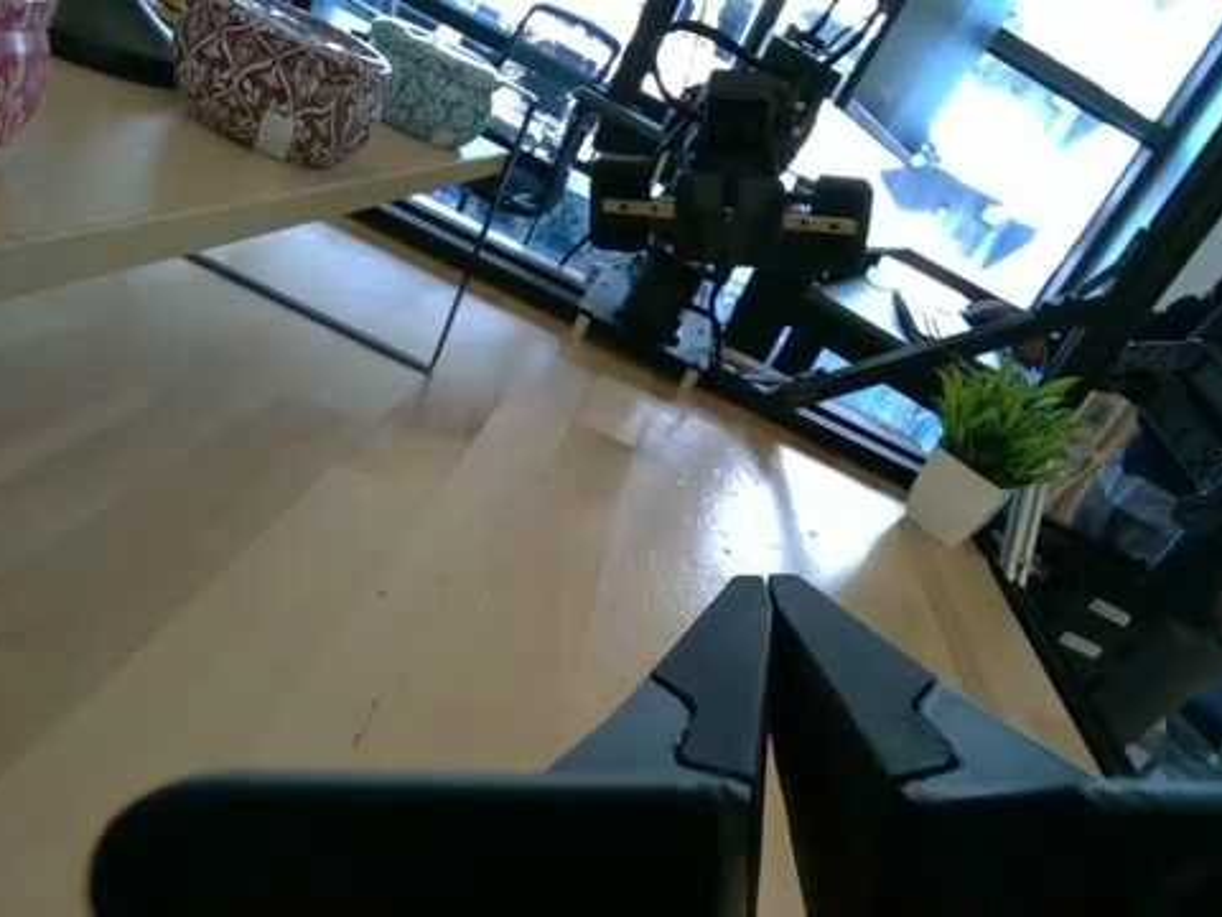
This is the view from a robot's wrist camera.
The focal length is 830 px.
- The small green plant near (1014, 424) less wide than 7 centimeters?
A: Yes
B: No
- B
